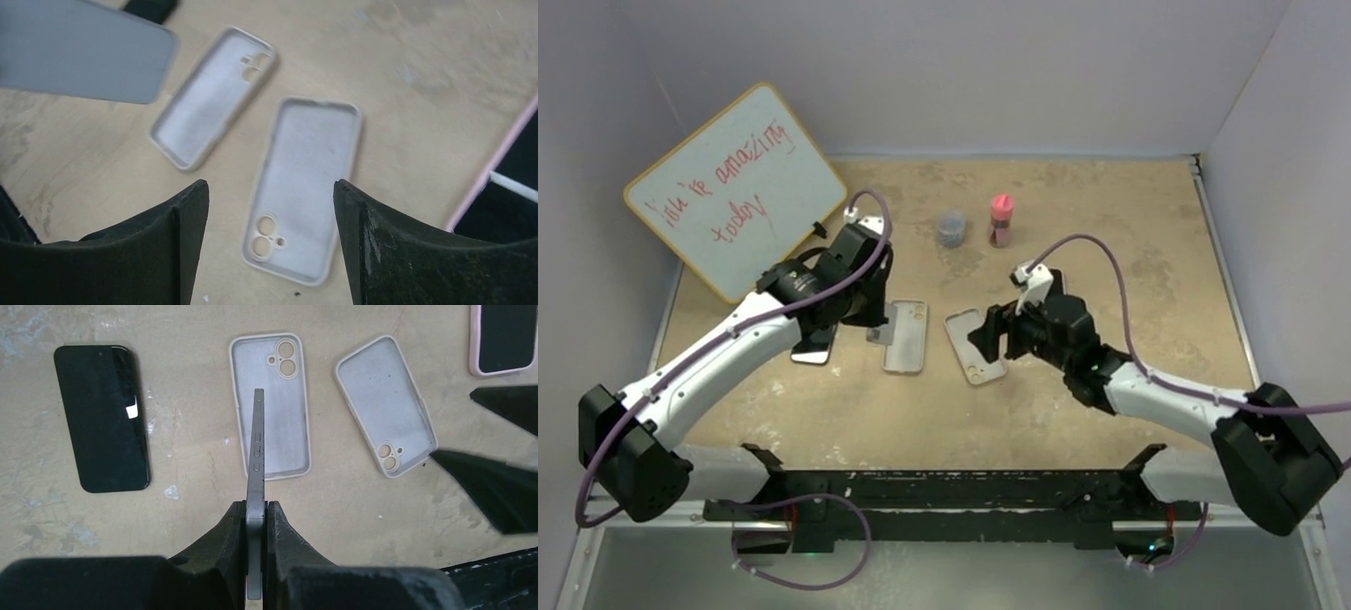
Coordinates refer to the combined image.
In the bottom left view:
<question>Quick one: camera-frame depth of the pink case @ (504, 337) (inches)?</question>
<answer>11.8 inches</answer>
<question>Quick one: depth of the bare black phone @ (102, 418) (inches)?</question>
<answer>10.7 inches</answer>
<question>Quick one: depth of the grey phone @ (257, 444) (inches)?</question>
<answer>5.4 inches</answer>
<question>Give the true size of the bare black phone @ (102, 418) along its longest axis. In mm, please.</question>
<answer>145 millimeters</answer>
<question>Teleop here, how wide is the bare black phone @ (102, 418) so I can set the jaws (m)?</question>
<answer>0.072 meters</answer>
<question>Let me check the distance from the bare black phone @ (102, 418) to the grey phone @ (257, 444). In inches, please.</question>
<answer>8.4 inches</answer>
